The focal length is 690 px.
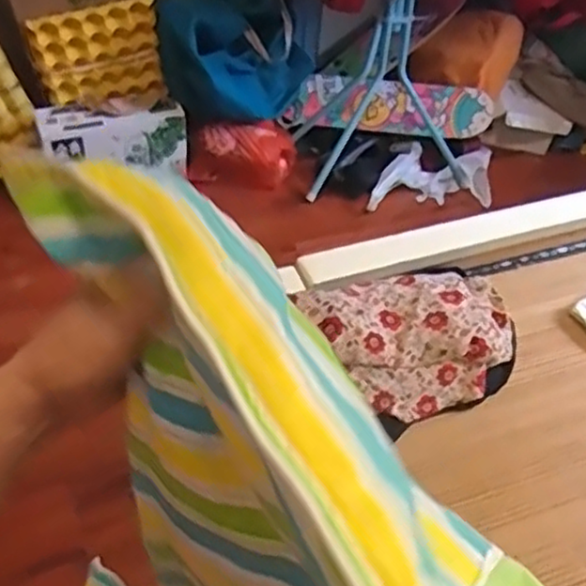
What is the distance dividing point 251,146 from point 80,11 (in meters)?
0.48

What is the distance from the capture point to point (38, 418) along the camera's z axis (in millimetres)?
359

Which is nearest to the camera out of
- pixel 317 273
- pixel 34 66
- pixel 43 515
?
pixel 317 273

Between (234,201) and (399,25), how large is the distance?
0.58 meters

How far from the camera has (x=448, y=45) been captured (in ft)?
6.25

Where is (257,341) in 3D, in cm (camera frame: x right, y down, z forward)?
(-1.4, 1.9, 26.9)

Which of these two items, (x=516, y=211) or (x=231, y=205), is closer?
(x=516, y=211)

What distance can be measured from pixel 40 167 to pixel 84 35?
53.59 inches

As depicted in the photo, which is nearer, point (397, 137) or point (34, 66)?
point (34, 66)

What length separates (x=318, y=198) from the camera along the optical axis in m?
1.75

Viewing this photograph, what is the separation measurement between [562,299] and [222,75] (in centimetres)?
99.0

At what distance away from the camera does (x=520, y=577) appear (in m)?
0.28

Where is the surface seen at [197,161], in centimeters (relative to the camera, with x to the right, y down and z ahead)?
(-23.2, -32.0, 168.2)

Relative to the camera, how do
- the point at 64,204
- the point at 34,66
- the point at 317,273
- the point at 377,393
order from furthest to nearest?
the point at 34,66
the point at 317,273
the point at 377,393
the point at 64,204

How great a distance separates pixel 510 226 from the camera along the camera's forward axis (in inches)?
40.40

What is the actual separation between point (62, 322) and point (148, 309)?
0.04m

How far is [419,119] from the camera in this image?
1840 millimetres

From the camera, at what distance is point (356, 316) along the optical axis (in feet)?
2.78

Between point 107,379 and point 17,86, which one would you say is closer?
point 107,379

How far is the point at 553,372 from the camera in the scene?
92.5 centimetres

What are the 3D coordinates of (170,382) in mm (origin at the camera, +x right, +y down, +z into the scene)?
(-61, 45, 344)

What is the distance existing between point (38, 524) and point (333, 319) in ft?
2.26

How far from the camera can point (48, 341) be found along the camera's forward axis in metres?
0.34
